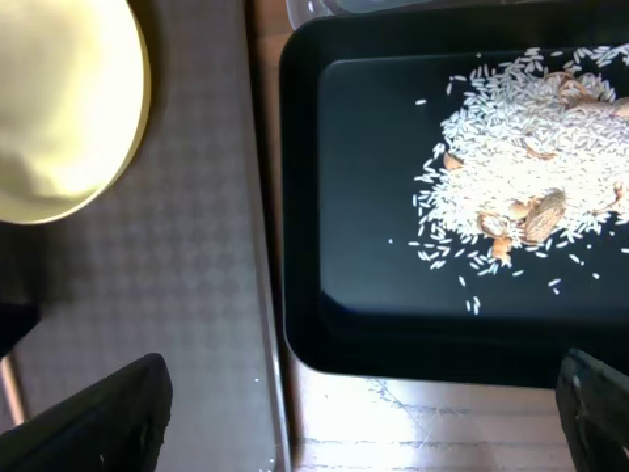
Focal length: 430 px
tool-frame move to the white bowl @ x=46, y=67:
left 0.208 m / up 0.056 m / forward 0.228 m
